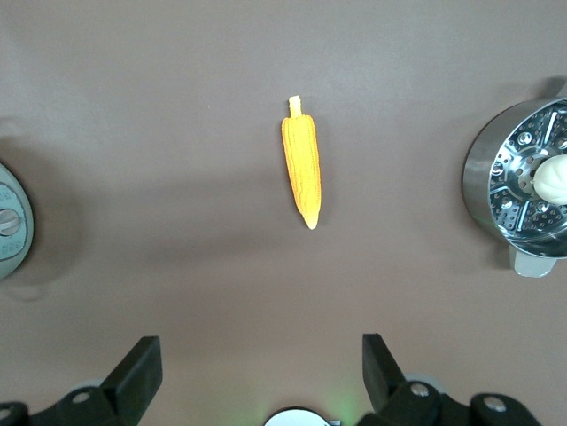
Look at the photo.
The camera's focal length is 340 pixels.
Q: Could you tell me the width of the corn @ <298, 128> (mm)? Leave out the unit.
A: 48
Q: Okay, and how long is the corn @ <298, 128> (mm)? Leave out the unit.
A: 208
